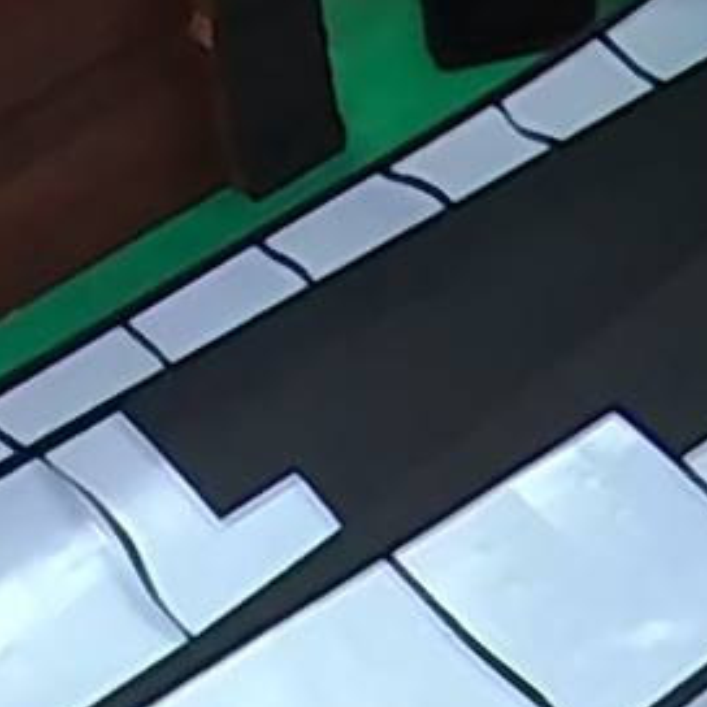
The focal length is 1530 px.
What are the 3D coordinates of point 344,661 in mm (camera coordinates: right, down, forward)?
(-3, 92, 459)

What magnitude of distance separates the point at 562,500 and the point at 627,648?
5.5 cm

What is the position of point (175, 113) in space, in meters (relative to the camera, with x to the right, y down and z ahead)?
(-0.068, -0.091, 0.582)

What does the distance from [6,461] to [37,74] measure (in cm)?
13.6

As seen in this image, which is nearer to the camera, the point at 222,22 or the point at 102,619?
the point at 102,619

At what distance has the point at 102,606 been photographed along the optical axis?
48.0cm

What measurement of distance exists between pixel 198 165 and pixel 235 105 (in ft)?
0.094

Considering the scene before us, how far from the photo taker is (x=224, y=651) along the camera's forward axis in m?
0.463

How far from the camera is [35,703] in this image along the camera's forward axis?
459 mm

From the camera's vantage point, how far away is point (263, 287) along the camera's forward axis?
1.925 ft

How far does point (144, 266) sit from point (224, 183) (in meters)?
0.050

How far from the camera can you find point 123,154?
0.578 metres

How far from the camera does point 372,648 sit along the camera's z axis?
1.510ft

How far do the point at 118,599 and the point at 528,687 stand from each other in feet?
0.430

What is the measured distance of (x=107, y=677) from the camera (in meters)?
0.465

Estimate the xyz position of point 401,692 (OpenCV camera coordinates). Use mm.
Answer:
(14, 100, 452)

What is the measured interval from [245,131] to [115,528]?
183 mm

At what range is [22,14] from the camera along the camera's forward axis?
0.518 meters

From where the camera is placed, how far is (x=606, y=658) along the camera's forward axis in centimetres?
46.1
